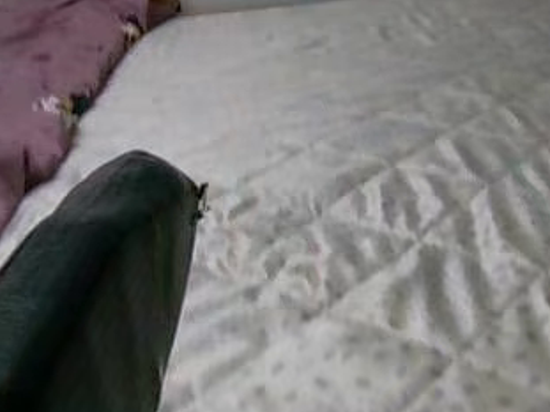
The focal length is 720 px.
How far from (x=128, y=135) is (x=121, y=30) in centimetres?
44.3

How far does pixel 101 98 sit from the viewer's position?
3.061ft

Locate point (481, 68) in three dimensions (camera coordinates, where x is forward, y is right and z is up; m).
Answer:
(0.834, 0.249, 0.165)

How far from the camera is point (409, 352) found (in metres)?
0.395

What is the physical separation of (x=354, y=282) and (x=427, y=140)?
0.242m

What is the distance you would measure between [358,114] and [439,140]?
4.74 inches

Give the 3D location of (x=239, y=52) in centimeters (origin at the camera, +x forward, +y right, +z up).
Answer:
(104.9, -4.9, 22.3)

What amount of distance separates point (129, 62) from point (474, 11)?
0.535 m

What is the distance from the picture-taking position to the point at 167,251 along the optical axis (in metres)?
0.091

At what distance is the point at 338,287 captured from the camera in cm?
46.7

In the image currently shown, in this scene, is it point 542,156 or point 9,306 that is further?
point 542,156

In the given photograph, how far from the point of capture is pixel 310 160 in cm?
66.0

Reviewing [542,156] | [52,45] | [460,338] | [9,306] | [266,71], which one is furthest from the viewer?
[52,45]

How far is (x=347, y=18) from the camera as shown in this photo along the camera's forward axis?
3.850ft

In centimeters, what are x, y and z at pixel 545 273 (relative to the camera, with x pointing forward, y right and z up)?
(44.1, 17.1, -4.3)

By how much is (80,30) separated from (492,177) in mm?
798

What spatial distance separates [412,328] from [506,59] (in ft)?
1.809

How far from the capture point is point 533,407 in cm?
34.2

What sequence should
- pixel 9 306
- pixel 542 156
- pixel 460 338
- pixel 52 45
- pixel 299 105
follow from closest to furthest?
pixel 9 306
pixel 460 338
pixel 542 156
pixel 299 105
pixel 52 45

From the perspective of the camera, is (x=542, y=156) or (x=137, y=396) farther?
(x=542, y=156)

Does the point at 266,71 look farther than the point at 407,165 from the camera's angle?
Yes

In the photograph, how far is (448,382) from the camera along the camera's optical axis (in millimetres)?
370

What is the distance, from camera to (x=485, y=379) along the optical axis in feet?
1.199
